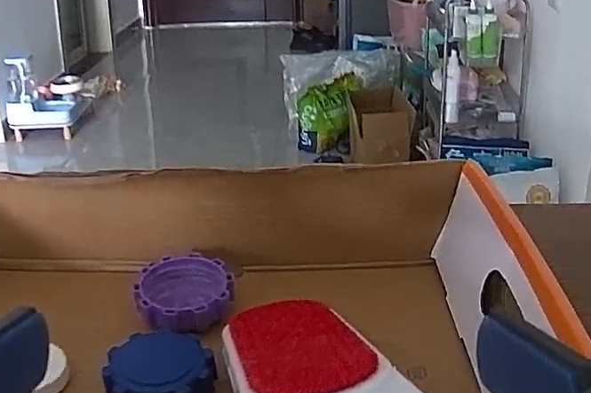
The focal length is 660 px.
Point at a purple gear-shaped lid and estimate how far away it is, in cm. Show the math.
Pixel: (184, 291)
Edges: (133, 293), (235, 293)
Span in the image = 235 - 133 = 102 px
Actual span ~ 5.3 cm
Distance from the camera = focal length * actual span / span in the image = 660 * 5.3 / 102 = 34.3 cm
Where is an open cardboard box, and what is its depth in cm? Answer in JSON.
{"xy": [495, 220], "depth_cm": 31.1}
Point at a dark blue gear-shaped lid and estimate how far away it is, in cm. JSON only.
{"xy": [159, 373], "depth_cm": 28.5}
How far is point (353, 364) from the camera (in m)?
0.221
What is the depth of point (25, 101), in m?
2.771
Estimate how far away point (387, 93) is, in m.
2.314
